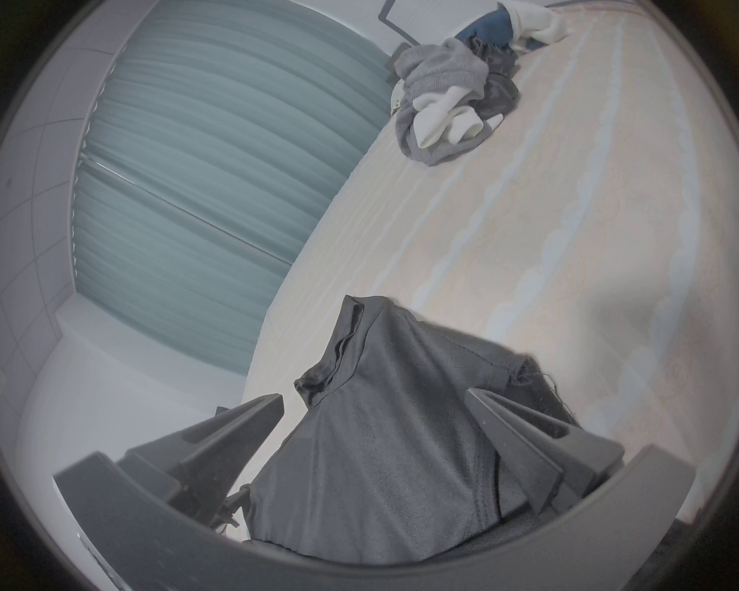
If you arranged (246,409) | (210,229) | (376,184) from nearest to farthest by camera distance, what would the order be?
(246,409) < (376,184) < (210,229)

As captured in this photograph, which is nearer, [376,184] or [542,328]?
[542,328]

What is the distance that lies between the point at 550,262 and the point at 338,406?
22.9 centimetres

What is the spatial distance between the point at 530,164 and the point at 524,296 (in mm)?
127

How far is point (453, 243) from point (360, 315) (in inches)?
5.29

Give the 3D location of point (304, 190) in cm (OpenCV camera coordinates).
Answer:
(-45.3, -73.9, 126.9)

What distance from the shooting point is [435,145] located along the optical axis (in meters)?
0.227

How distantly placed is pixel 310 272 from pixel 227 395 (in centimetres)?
214.4

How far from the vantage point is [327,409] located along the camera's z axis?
8.41 inches

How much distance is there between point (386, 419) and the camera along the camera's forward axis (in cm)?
14.6

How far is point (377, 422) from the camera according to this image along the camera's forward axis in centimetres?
15.2

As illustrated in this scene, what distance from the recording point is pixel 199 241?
4.116 ft

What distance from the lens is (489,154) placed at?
175 mm

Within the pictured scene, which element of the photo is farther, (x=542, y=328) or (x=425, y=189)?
(x=425, y=189)

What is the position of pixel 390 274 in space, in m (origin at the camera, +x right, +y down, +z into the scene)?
(0.026, -0.025, 0.240)

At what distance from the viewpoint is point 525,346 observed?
3.64 inches

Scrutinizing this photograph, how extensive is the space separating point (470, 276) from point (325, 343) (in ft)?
0.789

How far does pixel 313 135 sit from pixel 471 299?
1.507m

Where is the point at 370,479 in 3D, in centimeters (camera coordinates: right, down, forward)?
(0.1, 14.4, 12.2)

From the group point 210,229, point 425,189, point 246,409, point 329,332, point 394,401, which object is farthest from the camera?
point 210,229

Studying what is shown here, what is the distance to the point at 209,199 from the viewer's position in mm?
1122

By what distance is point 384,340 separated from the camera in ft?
0.548

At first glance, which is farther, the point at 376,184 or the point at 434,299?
the point at 376,184
